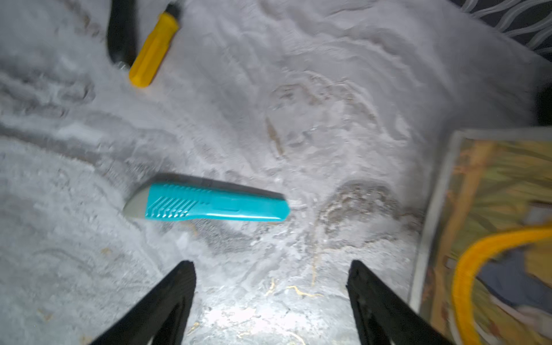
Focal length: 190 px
is the ribbed teal art knife located at (209, 202) more distant from the lens than pixel (282, 136) No.
please estimate depth for pixel (255, 139)
In centimeters, please. Reply in plain English. Pixel (255, 139) has a depth from the camera of 21.9 centimetres.
Tell me the distance between the ribbed teal art knife located at (209, 202) and pixel (176, 62). In centimeters, please. Reply in plain English. Going straight from the ribbed teal art knife located at (209, 202) to pixel (176, 62) covers 14.4 centimetres.
Which is closer to the camera if you compare pixel (402, 321) and pixel (176, 62)? Reply in plain English. In the depth comparison of pixel (402, 321) and pixel (176, 62), the closer one is pixel (402, 321).
If I'm looking through this camera, how far away is pixel (439, 54) (centimeters)? Reply in plain English. The image puts pixel (439, 54) at a depth of 29.8 centimetres.
Can you tell how far pixel (254, 171) is from the camera (centimeters)? Reply in plain English. As far as I can tell, pixel (254, 171) is 21.6 centimetres from the camera.
Please report the distance between the lens and pixel (77, 42). In centimeters, please. Reply in plain English. Pixel (77, 42) lies at roughly 18.6 centimetres from the camera.
If you measured straight from pixel (254, 171) to pixel (402, 321) with a ruler, what would you get (centimeters)? Reply in plain English. The vector from pixel (254, 171) to pixel (402, 321) has a length of 17.1 centimetres.
